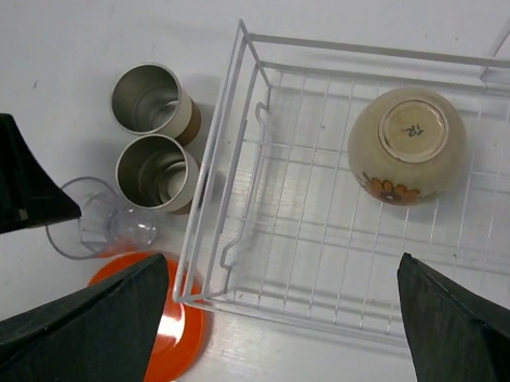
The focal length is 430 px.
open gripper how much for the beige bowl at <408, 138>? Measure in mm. 107 mm
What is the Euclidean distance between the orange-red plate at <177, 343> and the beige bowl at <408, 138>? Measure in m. 0.330 m
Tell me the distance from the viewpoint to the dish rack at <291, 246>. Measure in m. 0.481 m
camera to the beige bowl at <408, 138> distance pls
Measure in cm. 37.3 cm
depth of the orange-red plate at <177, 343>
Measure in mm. 476 mm
